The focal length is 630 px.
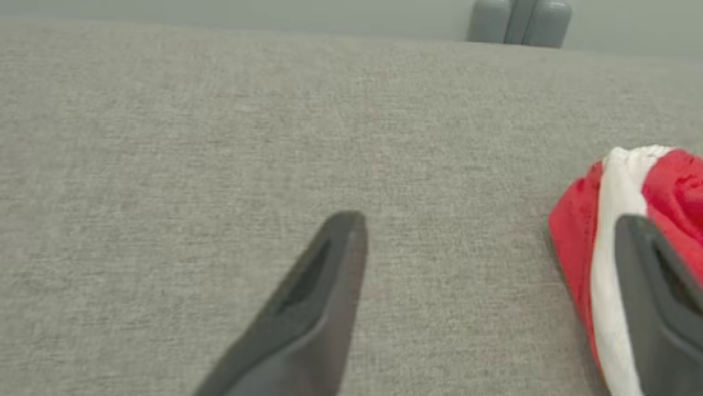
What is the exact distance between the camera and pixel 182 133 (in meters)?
0.28

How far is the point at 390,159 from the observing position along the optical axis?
0.27 metres

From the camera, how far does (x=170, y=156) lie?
265mm

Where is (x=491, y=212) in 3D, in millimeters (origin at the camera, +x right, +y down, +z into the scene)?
(58, 6, 252)

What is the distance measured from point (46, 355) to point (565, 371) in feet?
0.54

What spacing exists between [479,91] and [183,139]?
0.468 feet

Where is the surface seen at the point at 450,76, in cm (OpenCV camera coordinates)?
(5.2, -6.4, 32.3)

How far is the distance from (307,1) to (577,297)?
0.49 metres

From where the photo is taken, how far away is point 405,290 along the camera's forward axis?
0.23 meters

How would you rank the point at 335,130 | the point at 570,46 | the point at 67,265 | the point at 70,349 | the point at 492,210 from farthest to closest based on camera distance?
the point at 570,46
the point at 335,130
the point at 492,210
the point at 67,265
the point at 70,349

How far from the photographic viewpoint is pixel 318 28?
657 millimetres

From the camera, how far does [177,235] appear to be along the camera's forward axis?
0.780 ft

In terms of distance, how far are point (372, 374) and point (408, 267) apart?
44 millimetres

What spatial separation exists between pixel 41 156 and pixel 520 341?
7.69 inches

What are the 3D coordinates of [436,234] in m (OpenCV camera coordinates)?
(0.034, 0.014, 0.243)

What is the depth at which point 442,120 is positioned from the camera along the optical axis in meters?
0.29

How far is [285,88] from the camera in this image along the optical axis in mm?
302

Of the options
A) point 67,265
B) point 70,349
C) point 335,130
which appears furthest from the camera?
point 335,130

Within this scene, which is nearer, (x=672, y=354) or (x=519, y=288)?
(x=672, y=354)

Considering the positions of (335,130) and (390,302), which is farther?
(335,130)

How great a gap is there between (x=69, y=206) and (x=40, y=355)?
0.06 m

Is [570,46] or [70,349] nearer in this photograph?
[70,349]

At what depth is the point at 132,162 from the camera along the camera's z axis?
0.861 ft
